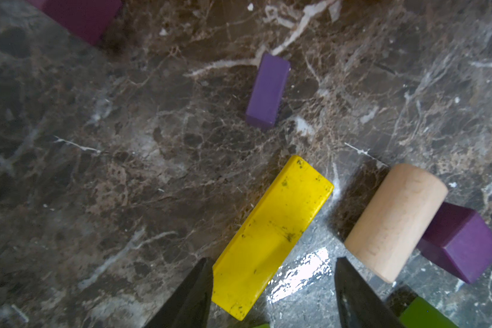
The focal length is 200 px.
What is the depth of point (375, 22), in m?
0.134
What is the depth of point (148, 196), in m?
0.119
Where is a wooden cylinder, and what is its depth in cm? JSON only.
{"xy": [394, 222], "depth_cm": 10.8}
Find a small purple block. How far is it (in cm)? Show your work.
Location: (266, 91)
Endpoints: (253, 87), (282, 95)
Size in the image = √((282 − 253)² + (95 − 87)²) = 30 px
Real size ≈ 1.5 cm
Distance = focal length × real size ÷ size in the image = 200 × 1.5 ÷ 30 = 10.0 cm
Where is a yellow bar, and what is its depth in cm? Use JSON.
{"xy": [272, 236], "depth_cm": 11.4}
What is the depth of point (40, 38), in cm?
11.1
